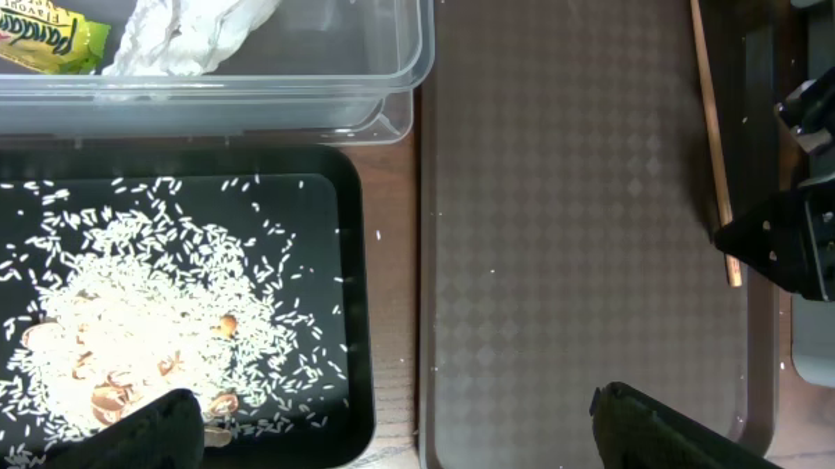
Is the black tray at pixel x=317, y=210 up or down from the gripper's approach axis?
down
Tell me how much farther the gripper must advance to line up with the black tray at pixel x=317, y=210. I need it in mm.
205
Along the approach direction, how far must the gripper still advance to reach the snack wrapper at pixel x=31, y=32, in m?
0.200
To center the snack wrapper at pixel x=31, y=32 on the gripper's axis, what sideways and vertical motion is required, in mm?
198 left; 72 up
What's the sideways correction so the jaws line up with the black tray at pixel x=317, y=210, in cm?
4.9 left
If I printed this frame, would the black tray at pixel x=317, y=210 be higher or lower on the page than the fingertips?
higher
